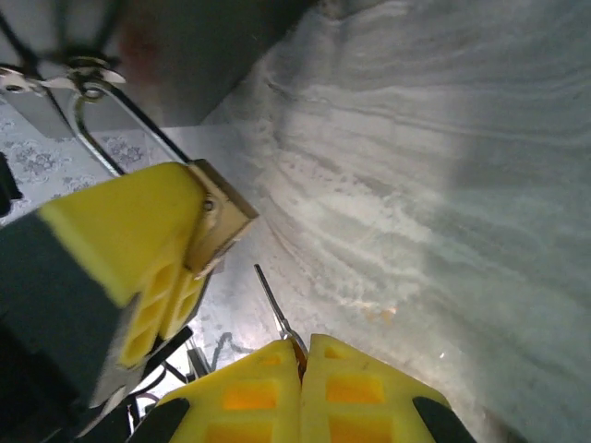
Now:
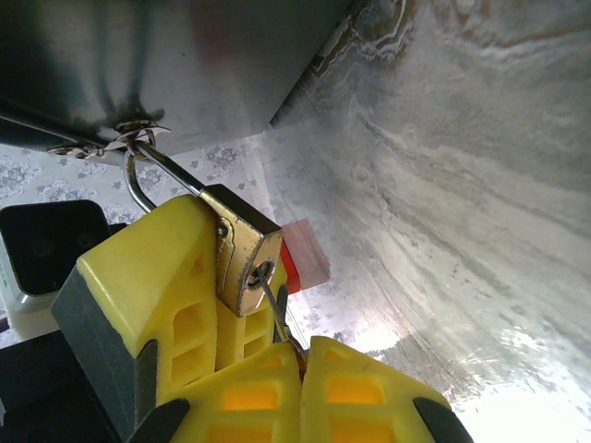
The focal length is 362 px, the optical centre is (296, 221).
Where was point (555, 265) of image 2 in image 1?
[358, 138]
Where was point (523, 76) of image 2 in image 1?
[347, 34]
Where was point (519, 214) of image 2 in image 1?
[344, 115]
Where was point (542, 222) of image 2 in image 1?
[353, 115]
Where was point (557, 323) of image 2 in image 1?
[359, 175]
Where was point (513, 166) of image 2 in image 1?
[343, 86]
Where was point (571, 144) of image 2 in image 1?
[363, 66]
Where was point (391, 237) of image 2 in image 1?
[278, 169]
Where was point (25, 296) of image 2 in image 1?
out of view
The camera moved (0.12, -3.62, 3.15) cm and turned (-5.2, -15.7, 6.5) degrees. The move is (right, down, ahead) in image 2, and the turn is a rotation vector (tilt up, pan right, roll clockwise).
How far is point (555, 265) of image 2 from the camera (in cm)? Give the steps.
In image 1: (358, 138)
Lens distortion: small
Corrected for the turn = (358, 138) rotated by (5.2, 15.7, -6.5) degrees = (458, 80)
Shift in y = 80 - 265 = -185 px
Pixels from centre = 80 - 221 = -141 px
Depth = (focal length * move down - pixels from centre * move ahead) / shift = (362 * (-3.62) - (-141) * 3.15) / (-185) = (-1310.44 - (-444.15)) / (-185) = -866.29 / (-185) = 4.7 cm
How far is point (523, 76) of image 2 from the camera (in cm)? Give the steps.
In image 1: (347, 34)
Lens distortion: small
Corrected for the turn = (347, 34) rotated by (5.2, 15.7, -6.5) degrees = (434, -38)
Shift in y = -38 - 76 = -114 px
Pixels from centre = -38 - 221 = -259 px
Depth = (focal length * move down - pixels from centre * move ahead) / shift = (362 * (-3.62) - (-259) * 3.15) / (-114) = (-1310.44 - (-815.85)) / (-114) = -494.59 / (-114) = 4.3 cm
